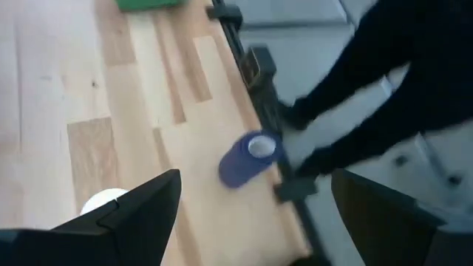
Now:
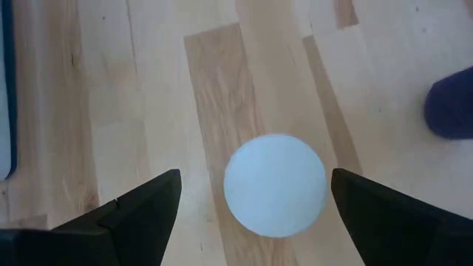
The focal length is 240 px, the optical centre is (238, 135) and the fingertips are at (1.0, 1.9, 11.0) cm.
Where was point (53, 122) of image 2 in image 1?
out of view
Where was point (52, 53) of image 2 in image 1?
out of view
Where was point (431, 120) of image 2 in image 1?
[224, 178]
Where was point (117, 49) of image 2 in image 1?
[4, 130]
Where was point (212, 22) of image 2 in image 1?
[90, 115]
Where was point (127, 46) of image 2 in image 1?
[15, 128]
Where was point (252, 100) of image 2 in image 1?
[115, 168]
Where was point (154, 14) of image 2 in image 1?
[42, 106]
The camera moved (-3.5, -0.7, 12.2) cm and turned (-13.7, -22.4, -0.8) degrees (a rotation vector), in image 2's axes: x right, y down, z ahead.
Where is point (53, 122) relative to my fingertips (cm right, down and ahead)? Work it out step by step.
In image 1: out of view, so can't triangulate
Estimated depth ≈ 19.5 cm
Right of the camera ≈ -15.2 cm
Down from the camera ≈ -1.1 cm
Offset = (right, down, depth) - fingertips = (-15.2, -1.1, 19.5) - (1.0, 1.9, 11.0) = (-16.2, -3.0, 8.5) cm
Between the fingers? no
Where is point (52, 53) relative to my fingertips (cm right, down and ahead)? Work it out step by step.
In image 1: out of view, so can't triangulate
Estimated depth ≈ 20.6 cm
Right of the camera ≈ -16.2 cm
Down from the camera ≈ -7.1 cm
Offset = (right, down, depth) - fingertips = (-16.2, -7.1, 20.6) - (1.0, 1.9, 11.0) = (-17.2, -9.0, 9.6) cm
Between the fingers? no
